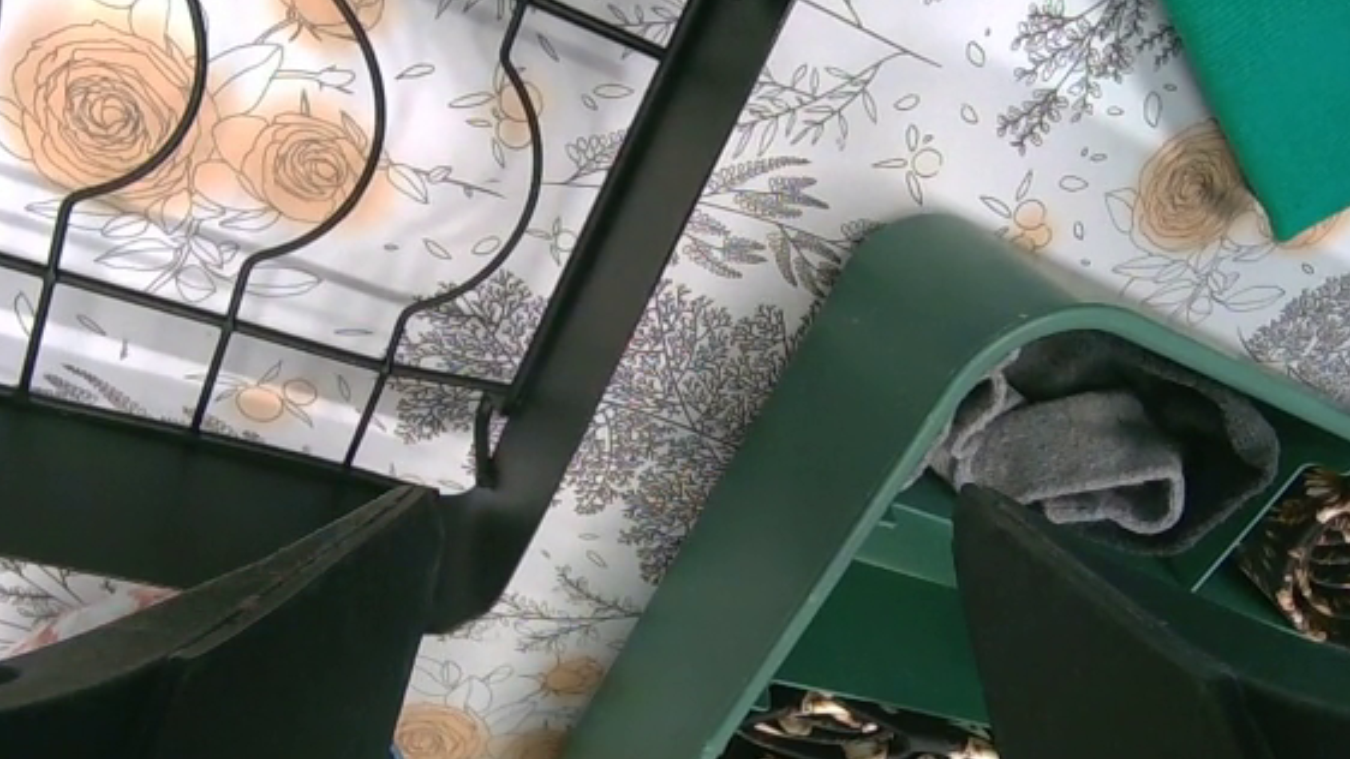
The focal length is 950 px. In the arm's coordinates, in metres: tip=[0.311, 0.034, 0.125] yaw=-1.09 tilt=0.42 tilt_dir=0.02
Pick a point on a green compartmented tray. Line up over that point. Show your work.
Green compartmented tray: at (810, 577)
Where the gripper would land: (614, 253)
Gap right in the image ≈ 0.032 m
Gap up in the image ≈ -0.048 m
Image right, in the arm's axes = (cos(yaw), sin(yaw)) = (cos(-1.09), sin(-1.09)) = (0.462, -0.887)
Image up, in the arm's axes = (-sin(yaw), cos(yaw)) = (0.887, 0.462)
Move = gap right * image right + gap up * image up = 0.032 * (0.462, -0.887) + (-0.048) * (0.887, 0.462) = (-0.028, -0.051) m
New position = tip + move = (0.311, 0.034) + (-0.028, -0.051) = (0.283, -0.017) m
Length of the move = sqrt((-0.028)^2 + (-0.051)^2) = 0.058 m
Lined up to begin with (within 0.02 m)? 0.058 >= 0.02, so no
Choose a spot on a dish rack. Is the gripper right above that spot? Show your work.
Dish rack: at (20, 435)
Where the gripper would land: (614, 253)
Gap right in the image ≈ -0.138 m
Gap up in the image ≈ -0.022 m
Image right, in the arm's axes = (cos(yaw), sin(yaw)) = (cos(-1.09), sin(-1.09)) = (0.462, -0.887)
Image up, in the arm's axes = (-sin(yaw), cos(yaw)) = (0.887, 0.462)
Move = gap right * image right + gap up * image up = -0.138 * (0.462, -0.887) + (-0.022) * (0.887, 0.462) = (-0.083, 0.112) m
New position = tip + move = (0.311, 0.034) + (-0.083, 0.112) = (0.228, 0.146) m
Length of the move = sqrt((-0.083)^2 + 0.112^2) = 0.139 m
Lined up (within 0.02 m)? 0.139 >= 0.02, so no
